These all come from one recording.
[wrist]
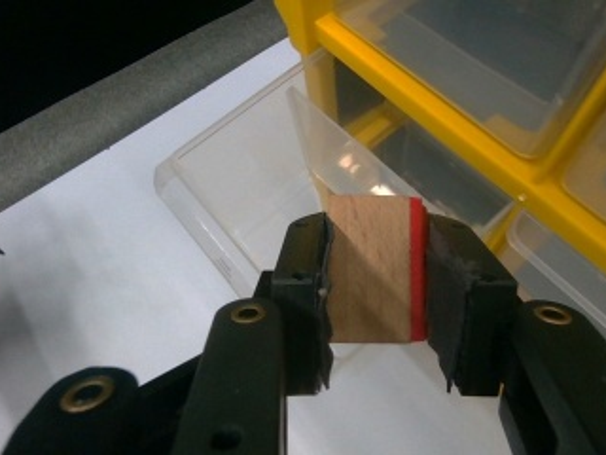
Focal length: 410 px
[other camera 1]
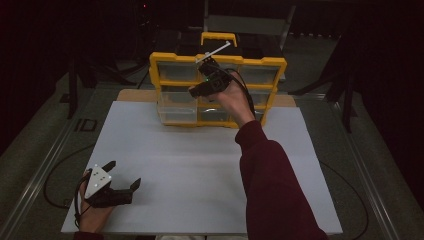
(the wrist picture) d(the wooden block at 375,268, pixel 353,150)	10.8 cm
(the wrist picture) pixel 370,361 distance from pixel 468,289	27.3 cm
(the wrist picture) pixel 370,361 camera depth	32.5 cm
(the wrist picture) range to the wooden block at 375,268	9.5 cm
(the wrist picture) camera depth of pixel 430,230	9.5 cm
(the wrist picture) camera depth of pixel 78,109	122.3 cm
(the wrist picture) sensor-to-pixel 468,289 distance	7.0 cm
